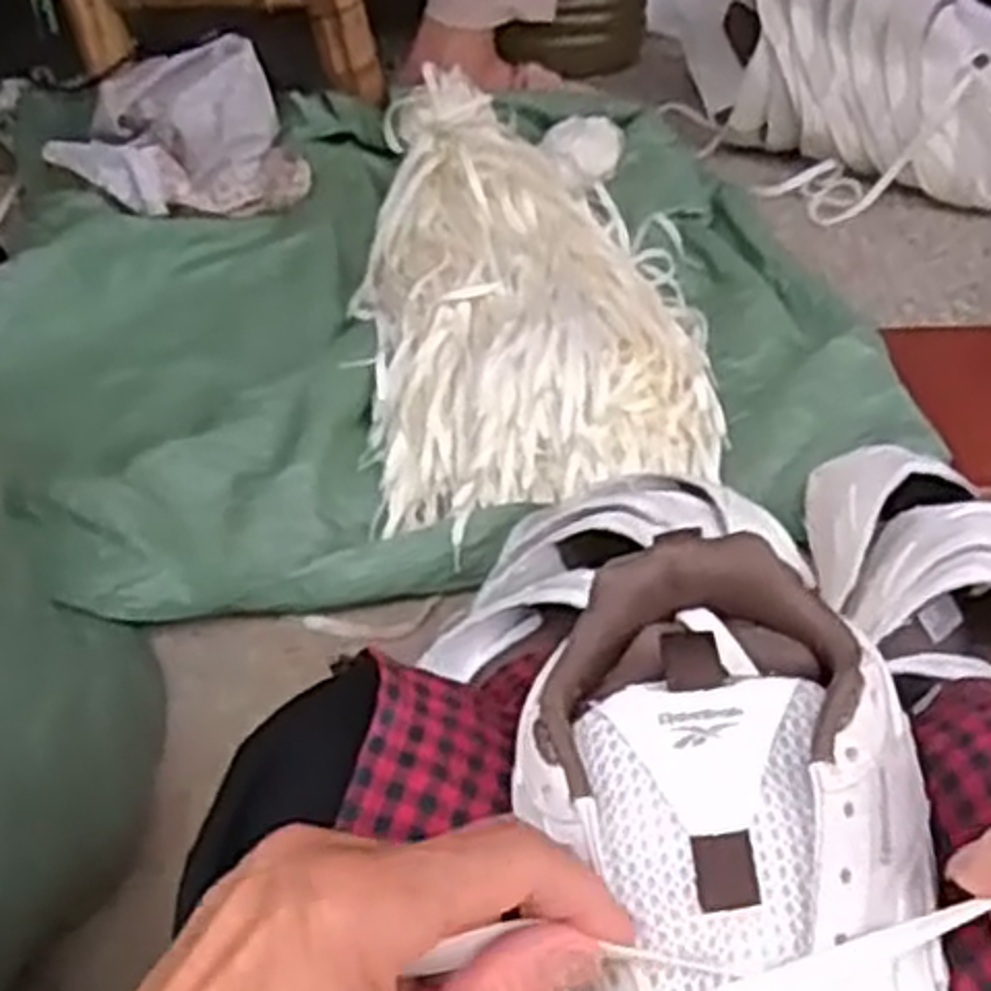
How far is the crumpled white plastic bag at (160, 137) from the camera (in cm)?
128.8
